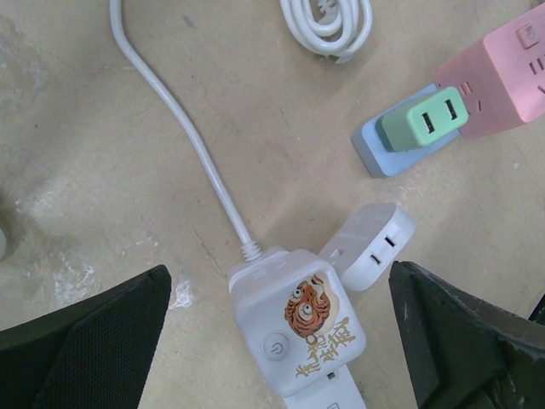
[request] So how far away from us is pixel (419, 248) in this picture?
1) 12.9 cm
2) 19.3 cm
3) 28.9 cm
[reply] 3) 28.9 cm
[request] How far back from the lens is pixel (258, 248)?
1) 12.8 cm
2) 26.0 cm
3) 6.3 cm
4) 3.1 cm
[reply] 2) 26.0 cm
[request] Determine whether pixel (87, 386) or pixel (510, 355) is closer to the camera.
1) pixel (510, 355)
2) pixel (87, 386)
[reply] 1) pixel (510, 355)
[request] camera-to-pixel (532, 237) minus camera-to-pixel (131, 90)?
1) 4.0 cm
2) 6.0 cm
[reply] 1) 4.0 cm
